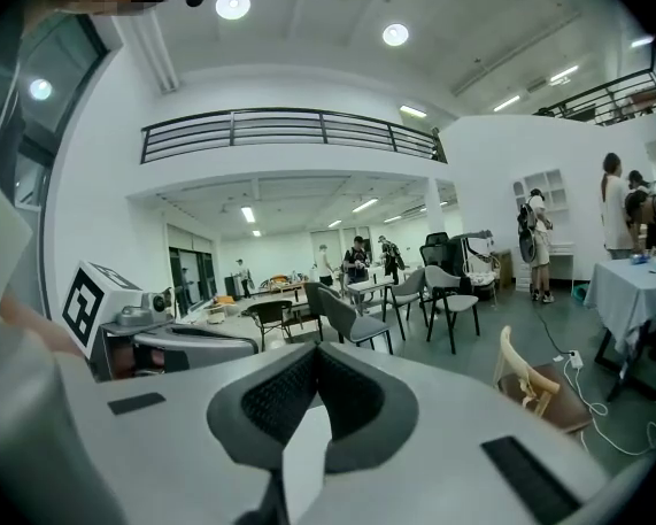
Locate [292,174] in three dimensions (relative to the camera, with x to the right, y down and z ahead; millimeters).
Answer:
(-548, -1387, 2474)

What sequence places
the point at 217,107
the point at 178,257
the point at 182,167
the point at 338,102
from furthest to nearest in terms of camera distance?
the point at 178,257
the point at 338,102
the point at 217,107
the point at 182,167

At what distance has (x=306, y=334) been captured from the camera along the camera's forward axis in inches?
95.48

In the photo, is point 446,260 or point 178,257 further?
point 178,257

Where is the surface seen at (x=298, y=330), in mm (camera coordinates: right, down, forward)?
(-463, 1075, 2615)

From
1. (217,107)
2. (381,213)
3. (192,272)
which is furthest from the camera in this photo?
(381,213)

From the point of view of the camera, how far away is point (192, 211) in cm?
343.7

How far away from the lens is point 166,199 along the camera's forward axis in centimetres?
248.2

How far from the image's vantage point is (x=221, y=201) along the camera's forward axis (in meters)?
3.334

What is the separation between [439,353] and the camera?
1479 mm

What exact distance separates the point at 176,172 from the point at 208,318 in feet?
11.876

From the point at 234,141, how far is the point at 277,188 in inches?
52.50

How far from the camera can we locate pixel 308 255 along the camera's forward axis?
6.402 meters

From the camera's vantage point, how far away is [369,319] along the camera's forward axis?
160.7 centimetres

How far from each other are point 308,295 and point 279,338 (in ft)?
3.354

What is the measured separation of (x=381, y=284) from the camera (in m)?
2.836

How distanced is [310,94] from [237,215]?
3.577 meters

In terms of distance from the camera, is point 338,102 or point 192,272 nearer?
point 338,102

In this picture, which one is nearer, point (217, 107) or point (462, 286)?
point (462, 286)

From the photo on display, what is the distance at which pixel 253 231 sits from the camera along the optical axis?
5454 mm

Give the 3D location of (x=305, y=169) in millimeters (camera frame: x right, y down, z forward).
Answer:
(-338, -1413, 2399)

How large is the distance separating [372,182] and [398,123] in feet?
5.665

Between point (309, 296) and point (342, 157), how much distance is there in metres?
2.264
